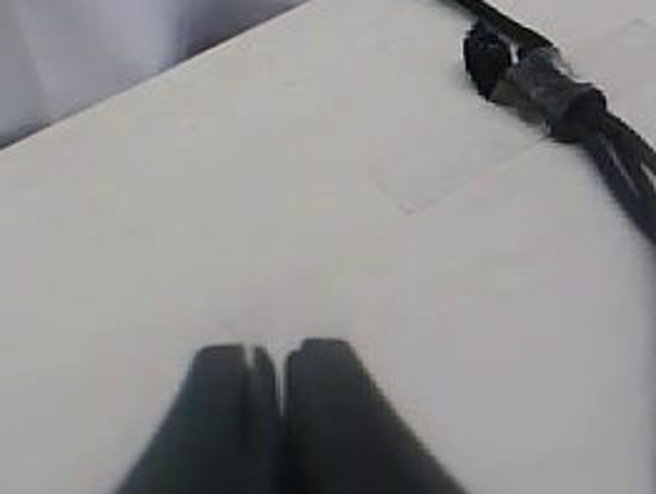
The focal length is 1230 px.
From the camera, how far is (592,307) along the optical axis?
0.453 m

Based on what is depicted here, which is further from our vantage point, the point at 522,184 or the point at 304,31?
the point at 304,31

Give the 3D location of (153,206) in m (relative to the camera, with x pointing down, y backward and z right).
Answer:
(-0.017, -0.506, -0.072)

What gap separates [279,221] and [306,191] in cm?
1.8

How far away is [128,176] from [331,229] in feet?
0.308

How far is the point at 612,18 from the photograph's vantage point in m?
0.541

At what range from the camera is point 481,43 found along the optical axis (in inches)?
20.60

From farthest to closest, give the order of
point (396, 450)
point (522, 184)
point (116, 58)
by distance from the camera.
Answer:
point (116, 58) > point (522, 184) > point (396, 450)

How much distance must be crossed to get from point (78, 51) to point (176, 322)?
0.441ft

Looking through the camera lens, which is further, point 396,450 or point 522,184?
point 522,184

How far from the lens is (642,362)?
438 millimetres

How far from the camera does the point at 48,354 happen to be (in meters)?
0.467

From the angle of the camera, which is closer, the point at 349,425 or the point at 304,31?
the point at 349,425

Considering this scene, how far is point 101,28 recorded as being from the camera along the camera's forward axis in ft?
1.708

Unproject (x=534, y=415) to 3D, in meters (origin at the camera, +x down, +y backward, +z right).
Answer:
(0.057, -0.430, 0.070)

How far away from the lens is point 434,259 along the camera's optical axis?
47.3 cm

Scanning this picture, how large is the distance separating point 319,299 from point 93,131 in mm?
140

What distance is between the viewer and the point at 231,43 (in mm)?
560

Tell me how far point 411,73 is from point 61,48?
15.2 centimetres

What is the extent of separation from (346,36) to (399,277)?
0.137 meters

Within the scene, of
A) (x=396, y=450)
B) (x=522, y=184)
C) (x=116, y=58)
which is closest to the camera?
(x=396, y=450)

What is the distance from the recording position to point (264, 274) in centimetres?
47.8

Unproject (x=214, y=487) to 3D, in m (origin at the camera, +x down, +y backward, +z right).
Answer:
(0.017, -0.088, -0.008)
